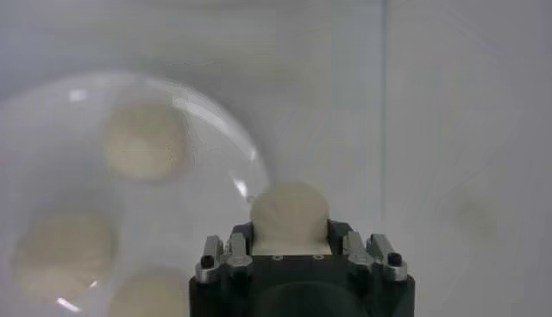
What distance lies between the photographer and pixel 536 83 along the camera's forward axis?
2.009ft

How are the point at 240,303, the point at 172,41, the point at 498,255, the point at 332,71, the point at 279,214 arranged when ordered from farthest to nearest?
the point at 498,255 > the point at 332,71 > the point at 172,41 > the point at 279,214 > the point at 240,303

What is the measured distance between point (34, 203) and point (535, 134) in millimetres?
868

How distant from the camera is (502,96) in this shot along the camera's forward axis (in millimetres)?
569

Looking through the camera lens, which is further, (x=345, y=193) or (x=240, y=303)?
(x=345, y=193)

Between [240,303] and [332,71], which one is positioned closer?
[240,303]

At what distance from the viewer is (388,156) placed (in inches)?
17.79

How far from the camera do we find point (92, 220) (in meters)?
0.292

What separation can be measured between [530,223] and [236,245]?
70.8cm

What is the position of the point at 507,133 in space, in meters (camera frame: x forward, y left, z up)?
(0.573, -0.468, 0.063)

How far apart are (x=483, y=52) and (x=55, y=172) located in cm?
71.2

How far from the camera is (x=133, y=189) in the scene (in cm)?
30.8

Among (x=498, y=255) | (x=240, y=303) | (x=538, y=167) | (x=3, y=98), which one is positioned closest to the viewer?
(x=240, y=303)

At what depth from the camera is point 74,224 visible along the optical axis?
28.5cm

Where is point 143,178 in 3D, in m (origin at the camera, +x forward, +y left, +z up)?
(0.312, 0.148, -0.016)

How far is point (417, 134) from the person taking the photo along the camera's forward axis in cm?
47.5

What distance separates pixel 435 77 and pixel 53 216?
1.906 feet

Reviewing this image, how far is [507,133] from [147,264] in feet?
2.258

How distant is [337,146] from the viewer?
16.54 inches

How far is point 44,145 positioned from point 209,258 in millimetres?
234

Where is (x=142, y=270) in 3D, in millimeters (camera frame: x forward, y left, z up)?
(309, 148, -116)

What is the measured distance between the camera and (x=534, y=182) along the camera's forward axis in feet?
1.990

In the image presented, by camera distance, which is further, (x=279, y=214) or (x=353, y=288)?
(x=279, y=214)
